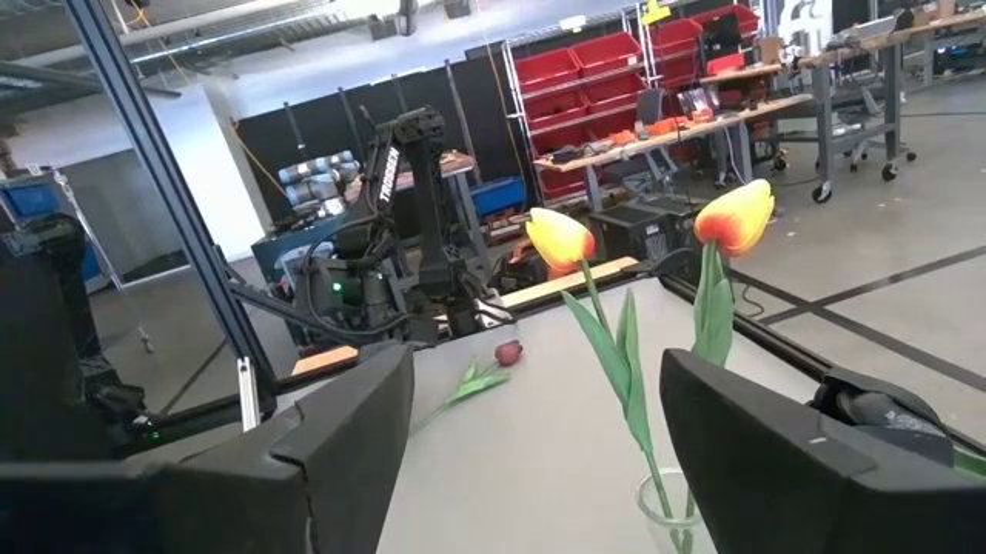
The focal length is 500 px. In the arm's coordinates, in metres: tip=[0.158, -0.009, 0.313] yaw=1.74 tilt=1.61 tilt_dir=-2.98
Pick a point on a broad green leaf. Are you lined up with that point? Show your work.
Broad green leaf: pixel (610, 356)
Spot straight below the gripper: below the image
Gap right in the image ≈ 0.033 m
Gap up in the image ≈ 0.178 m
Image right, in the arm's axes = (cos(yaw), sin(yaw)) = (cos(1.74), sin(1.74)) = (-0.168, 0.986)
Image up, in the arm's axes = (-sin(yaw), cos(yaw)) = (-0.986, -0.168)
Move = gap right · image right + gap up · image up = 0.033 · (-0.168, 0.986) + 0.178 · (-0.986, -0.168) = (-0.181, 0.003) m
New position = tip + move = (0.158, -0.009) + (-0.181, 0.003) = (-0.023, -0.006) m
Length of the move = √((-0.181)² + 0.003²) = 0.181 m
Lined up (within 0.02 m)? 0.181 ≥ 0.02, so no
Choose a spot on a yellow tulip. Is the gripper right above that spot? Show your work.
Yellow tulip: pixel (731, 223)
Spot straight below the gripper: below the image
Gap right in the image ≈ 0.108 m
Gap up in the image ≈ 0.160 m
Image right, in the arm's axes = (cos(yaw), sin(yaw)) = (cos(1.74), sin(1.74)) = (-0.168, 0.986)
Image up, in the arm's axes = (-sin(yaw), cos(yaw)) = (-0.986, -0.168)
Move = gap right · image right + gap up · image up = 0.108 · (-0.168, 0.986) + 0.160 · (-0.986, -0.168) = (-0.176, 0.080) m
New position = tip + move = (0.158, -0.009) + (-0.176, 0.080) = (-0.018, 0.071) m
Length of the move = √((-0.176)² + 0.080²) = 0.193 m
Lined up (within 0.02 m)? 0.193 ≥ 0.02, so no
